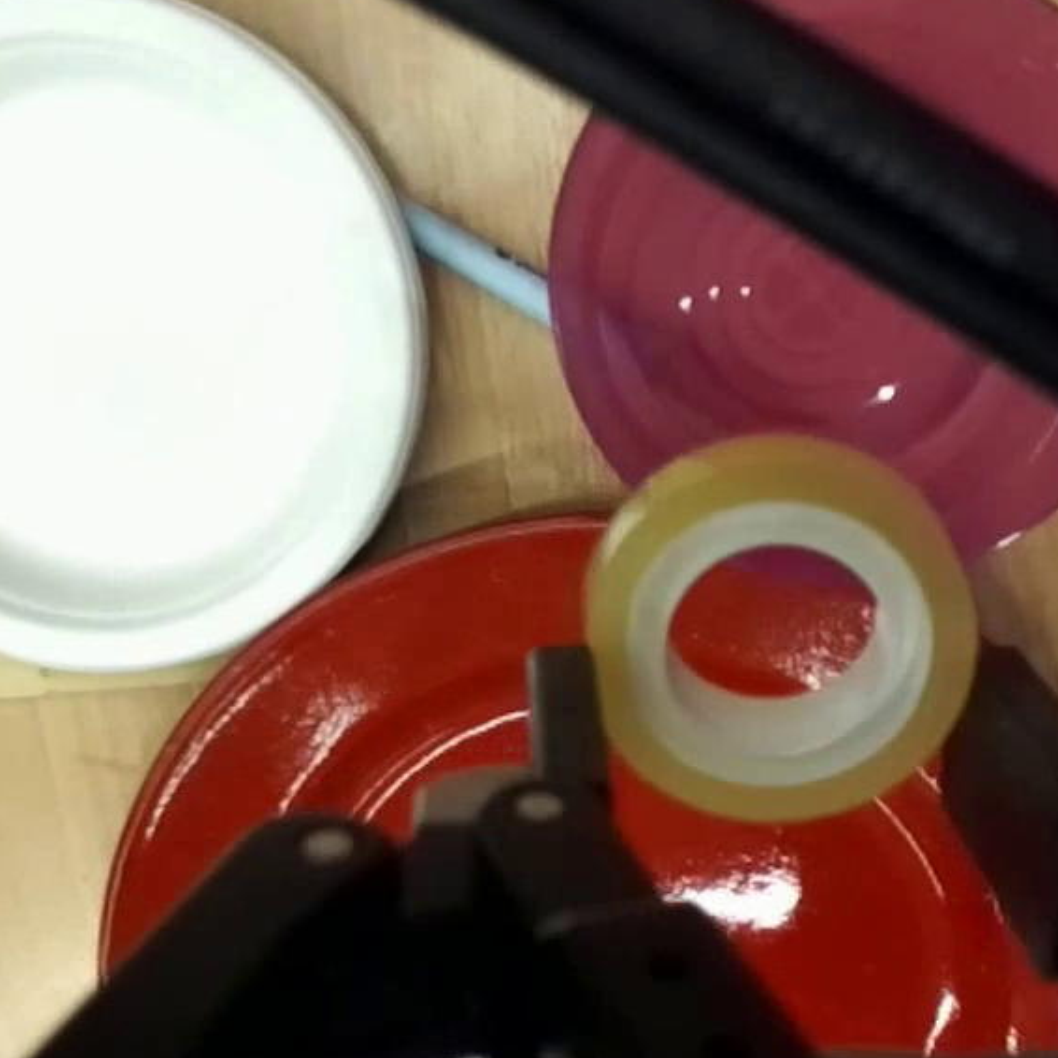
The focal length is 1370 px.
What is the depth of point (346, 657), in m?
0.324
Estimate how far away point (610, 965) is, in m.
0.094
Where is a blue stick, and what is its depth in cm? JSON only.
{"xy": [479, 268], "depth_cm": 31.7}
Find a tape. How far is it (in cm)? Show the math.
Position in the image: (786, 750)
Endpoints: (742, 439), (820, 817)
Span in the image = √((820 - 742)² + (817 - 439)²) = 386 px
Physical span ≈ 5.0 cm
Distance from the camera = focal length × physical span / span in the image = 1370 × 5.0 / 386 = 17.7 cm
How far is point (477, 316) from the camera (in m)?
0.326
